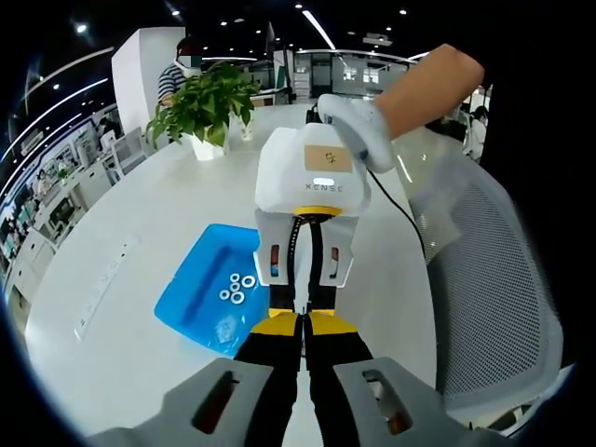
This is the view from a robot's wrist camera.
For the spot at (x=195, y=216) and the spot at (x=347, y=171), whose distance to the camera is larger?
spot at (x=195, y=216)

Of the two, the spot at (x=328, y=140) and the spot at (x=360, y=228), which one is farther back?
spot at (x=360, y=228)

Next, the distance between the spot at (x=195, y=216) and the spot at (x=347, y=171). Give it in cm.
38.7

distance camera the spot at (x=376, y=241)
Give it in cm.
31.3

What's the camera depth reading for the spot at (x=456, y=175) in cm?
28.3

